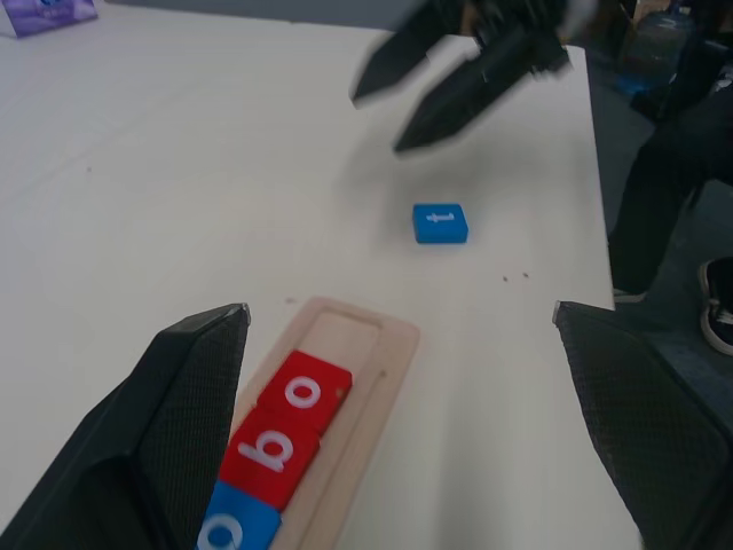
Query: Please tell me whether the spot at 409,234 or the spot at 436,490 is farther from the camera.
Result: spot at 409,234
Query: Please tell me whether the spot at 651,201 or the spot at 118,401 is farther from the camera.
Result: spot at 651,201
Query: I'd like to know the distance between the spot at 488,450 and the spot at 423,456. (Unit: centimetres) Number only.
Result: 2.6
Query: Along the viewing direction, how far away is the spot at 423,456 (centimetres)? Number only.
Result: 17.5
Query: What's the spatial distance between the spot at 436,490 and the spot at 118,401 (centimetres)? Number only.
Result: 13.3
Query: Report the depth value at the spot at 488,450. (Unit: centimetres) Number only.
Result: 17.8
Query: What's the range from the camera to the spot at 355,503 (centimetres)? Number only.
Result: 16.3
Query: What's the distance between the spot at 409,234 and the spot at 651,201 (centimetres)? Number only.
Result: 96.2
